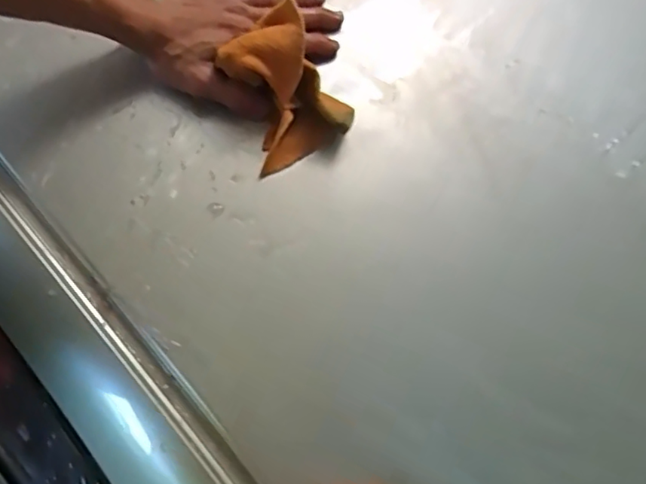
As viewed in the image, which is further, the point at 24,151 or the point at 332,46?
the point at 332,46

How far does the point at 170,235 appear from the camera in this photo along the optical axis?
44.5 centimetres

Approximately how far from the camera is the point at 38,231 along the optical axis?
17.09 inches

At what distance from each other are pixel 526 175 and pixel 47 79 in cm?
41.1

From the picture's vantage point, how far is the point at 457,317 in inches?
18.30

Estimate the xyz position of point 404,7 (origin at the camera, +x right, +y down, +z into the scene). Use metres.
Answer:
(0.072, -0.215, 0.544)

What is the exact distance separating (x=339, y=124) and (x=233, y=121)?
0.288ft

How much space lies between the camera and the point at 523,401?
1.496 feet

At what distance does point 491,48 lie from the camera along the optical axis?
0.54 meters

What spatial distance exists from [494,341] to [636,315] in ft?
0.40

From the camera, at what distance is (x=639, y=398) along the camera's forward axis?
47.8cm

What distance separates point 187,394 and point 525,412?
255mm

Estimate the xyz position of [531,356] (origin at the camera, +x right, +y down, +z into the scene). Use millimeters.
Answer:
(156, 88, 465)

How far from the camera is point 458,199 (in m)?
0.49

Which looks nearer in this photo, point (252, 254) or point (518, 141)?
point (252, 254)

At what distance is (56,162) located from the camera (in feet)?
1.44

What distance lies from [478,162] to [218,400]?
11.25 inches

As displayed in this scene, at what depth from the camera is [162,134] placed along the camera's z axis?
467 mm

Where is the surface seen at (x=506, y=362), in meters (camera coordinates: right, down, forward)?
(0.138, 0.092, 0.460)

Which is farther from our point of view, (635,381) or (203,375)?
(635,381)

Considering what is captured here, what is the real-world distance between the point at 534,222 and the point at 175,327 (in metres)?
0.30
